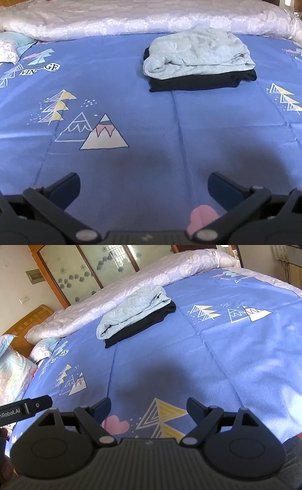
Question: How far is the blue patterned bedsheet located at (141,136) from me, looking through this camera?
(A) 131.3 centimetres (B) 37.5 centimetres (C) 20.1 centimetres (D) 70.2 centimetres
Answer: B

Question: How far is point (165,159) from me, looking through this camera?
(A) 33.2 centimetres (B) 61.4 centimetres
Answer: A

Question: How far is the rolled pale lilac quilt located at (141,16) from me, looking through this camera?
(A) 85.5 centimetres (B) 41.5 centimetres
Answer: A

Question: How far is point (14,107) from me, looking through this camera?
(A) 46.6 centimetres (B) 112.0 centimetres (C) 30.1 centimetres (D) 72.2 centimetres
Answer: A

Question: How far is point (48,62) from me, looking through this camera?
(A) 36.9 centimetres (B) 11.2 centimetres (C) 20.3 centimetres (D) 67.2 centimetres
Answer: D

Question: How far is point (148,99) from me, looking through this camera?
(A) 75.6 centimetres (B) 17.8 centimetres (C) 46.7 centimetres (D) 28.8 centimetres
Answer: C

Question: Hey, which is nearer the camera, point (86,50) or point (87,111)?
(A) point (86,50) (B) point (87,111)
Answer: B

